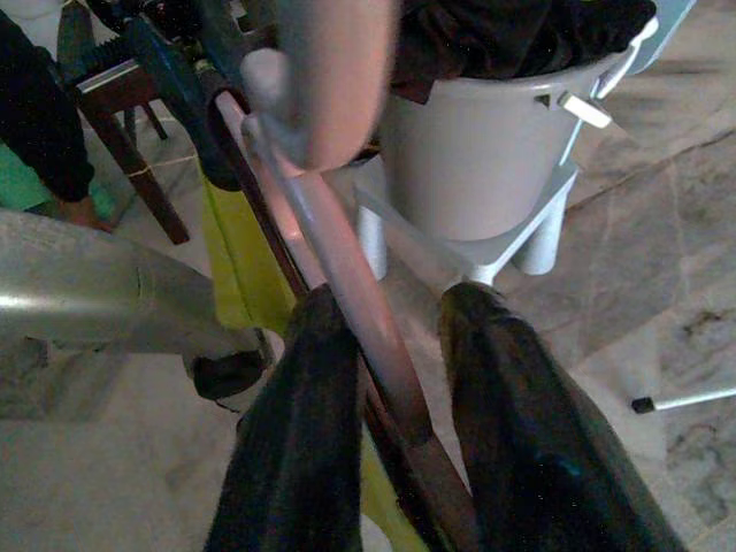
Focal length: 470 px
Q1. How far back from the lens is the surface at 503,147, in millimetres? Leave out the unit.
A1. 548

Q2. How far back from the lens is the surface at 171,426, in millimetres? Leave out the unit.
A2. 913

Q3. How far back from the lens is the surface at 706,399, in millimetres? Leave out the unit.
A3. 830

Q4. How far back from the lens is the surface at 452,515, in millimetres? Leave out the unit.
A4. 83

